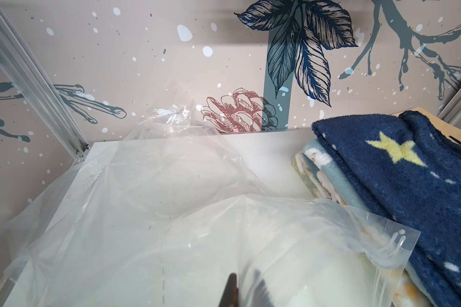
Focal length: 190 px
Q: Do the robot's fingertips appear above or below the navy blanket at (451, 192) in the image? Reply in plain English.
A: The robot's fingertips appear below the navy blanket at (451, 192) in the image.
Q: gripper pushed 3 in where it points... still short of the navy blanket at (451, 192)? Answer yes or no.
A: Yes
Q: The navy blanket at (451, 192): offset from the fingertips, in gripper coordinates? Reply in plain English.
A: Measured from the fingertips in the gripper's frame, the navy blanket at (451, 192) lies 10.9 in to the right, 2.1 in down and 6.1 in forward.
